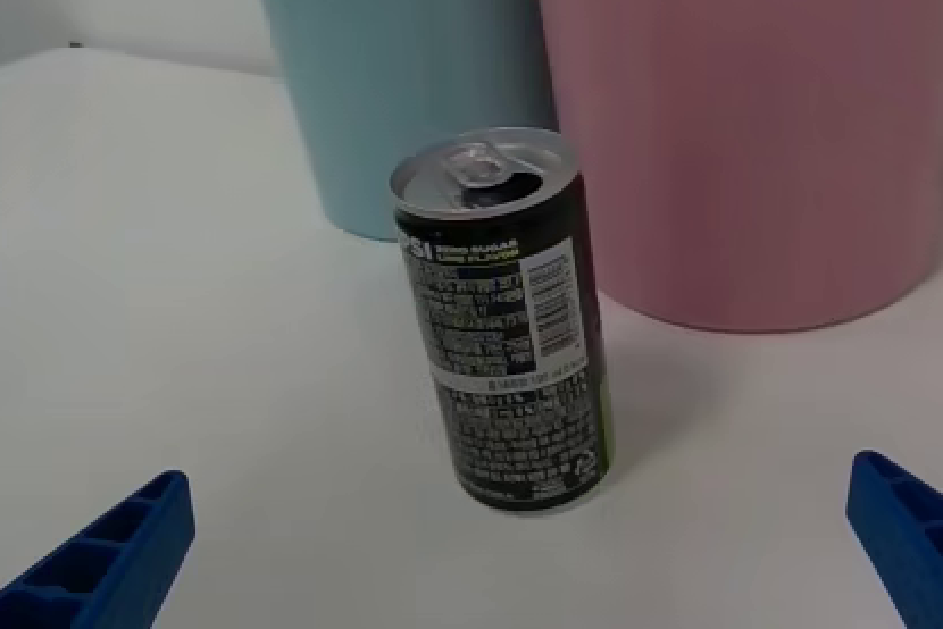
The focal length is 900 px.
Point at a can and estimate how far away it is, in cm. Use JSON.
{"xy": [496, 253], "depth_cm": 22.2}
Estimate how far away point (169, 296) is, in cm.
41.4
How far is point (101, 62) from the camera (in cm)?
82.5
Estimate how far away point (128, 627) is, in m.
0.12
